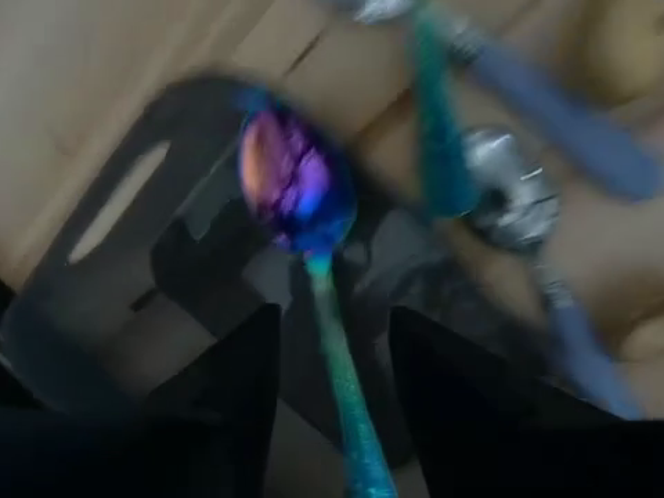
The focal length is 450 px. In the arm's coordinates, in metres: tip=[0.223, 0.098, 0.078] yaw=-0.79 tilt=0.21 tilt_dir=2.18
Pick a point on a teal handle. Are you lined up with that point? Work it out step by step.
Teal handle: at (334, 339)
Where the gripper would land: (368, 238)
Error right in the image ≈ -0.010 m
Error up in the image ≈ -0.036 m
Image right, in the arm's axes = (cos(yaw), sin(yaw)) = (cos(-0.79), sin(-0.79)) = (0.704, -0.710)
Image up, in the arm's axes = (-sin(yaw), cos(yaw)) = (0.710, 0.704)
Move = error right * image right + error up * image up = -0.010 * (0.704, -0.710) + (-0.036) * (0.710, 0.704) = (-0.033, -0.018) m
New position = tip + move = (0.223, 0.098) + (-0.033, -0.018) = (0.190, 0.080) m
Distance to move = sqrt((-0.033)^2 + (-0.018)^2) = 0.038 m
Lined up (within 0.02 m)? 0.038 >= 0.02, so no
